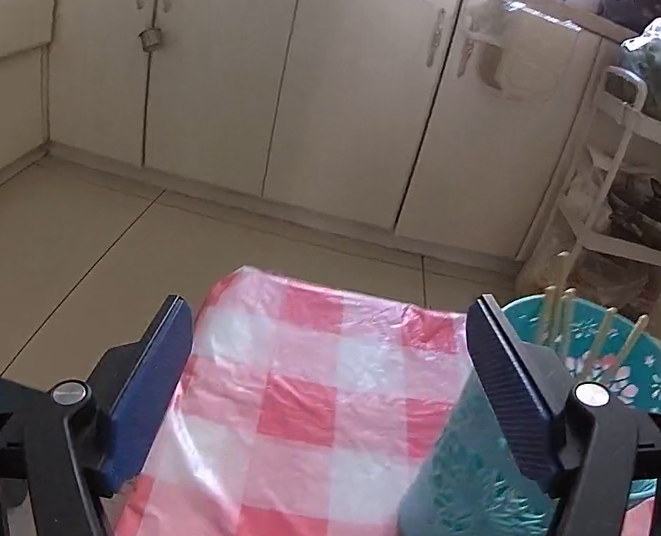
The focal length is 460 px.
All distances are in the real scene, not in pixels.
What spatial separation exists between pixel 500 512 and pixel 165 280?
0.947 m

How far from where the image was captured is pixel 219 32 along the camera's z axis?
96.7cm

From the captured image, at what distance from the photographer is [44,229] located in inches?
39.60

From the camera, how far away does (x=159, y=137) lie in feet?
3.805

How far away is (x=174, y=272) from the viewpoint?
1.029 meters

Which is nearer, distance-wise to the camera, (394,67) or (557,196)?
(394,67)

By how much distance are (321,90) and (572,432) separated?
1060mm

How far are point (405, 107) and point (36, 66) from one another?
1.043 metres

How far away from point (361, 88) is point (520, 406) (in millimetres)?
1029

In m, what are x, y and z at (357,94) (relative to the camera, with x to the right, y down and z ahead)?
(0.065, -0.409, 1.022)

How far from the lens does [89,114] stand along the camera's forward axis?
113.9cm

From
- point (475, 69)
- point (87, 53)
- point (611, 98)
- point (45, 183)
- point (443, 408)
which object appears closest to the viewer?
point (443, 408)

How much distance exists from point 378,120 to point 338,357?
811 millimetres

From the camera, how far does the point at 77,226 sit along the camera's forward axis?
1054 millimetres

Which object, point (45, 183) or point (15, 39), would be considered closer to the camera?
point (15, 39)

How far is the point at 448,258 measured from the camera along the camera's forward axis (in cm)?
126.6

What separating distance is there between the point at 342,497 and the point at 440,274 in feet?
3.376

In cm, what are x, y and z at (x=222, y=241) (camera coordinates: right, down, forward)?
(-27.9, -6.4, 116.0)

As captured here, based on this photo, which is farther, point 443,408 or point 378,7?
point 378,7

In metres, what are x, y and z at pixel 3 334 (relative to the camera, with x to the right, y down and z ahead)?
(-0.650, 0.166, 0.741)

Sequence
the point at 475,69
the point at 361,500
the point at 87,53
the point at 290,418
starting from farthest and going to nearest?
the point at 87,53
the point at 475,69
the point at 290,418
the point at 361,500

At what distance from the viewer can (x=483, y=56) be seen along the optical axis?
899 mm

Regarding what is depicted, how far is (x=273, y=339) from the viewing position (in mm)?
372
